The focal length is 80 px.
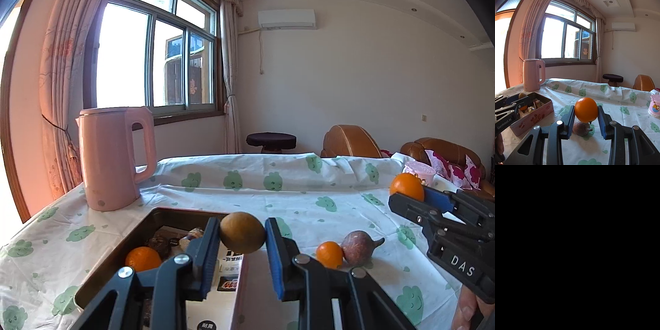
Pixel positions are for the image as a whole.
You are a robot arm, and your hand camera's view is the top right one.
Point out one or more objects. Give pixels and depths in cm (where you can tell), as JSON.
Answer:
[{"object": "tin", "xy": [534, 118], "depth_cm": 20.8}, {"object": "pink lidded cup", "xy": [657, 106]}]

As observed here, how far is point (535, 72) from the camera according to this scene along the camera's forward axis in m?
0.464

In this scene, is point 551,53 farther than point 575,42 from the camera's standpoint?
No

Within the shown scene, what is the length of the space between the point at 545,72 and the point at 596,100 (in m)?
1.140

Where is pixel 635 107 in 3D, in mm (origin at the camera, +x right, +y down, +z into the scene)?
(288, 121, 293)

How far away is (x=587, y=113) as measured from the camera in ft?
0.315

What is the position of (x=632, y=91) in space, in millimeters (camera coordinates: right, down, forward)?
(302, 47, 354)

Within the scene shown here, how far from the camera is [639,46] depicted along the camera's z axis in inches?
62.50

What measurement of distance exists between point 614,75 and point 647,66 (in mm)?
1121

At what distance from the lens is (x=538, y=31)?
3.121ft

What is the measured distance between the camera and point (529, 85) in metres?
0.458

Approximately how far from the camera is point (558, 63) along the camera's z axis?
142.0cm

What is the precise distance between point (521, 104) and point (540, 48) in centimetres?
125.1

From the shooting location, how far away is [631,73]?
75.98 inches

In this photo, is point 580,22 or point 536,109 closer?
point 536,109

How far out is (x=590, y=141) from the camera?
0.523 feet

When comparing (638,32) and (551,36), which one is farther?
(638,32)

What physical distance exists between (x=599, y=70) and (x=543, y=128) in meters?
2.443
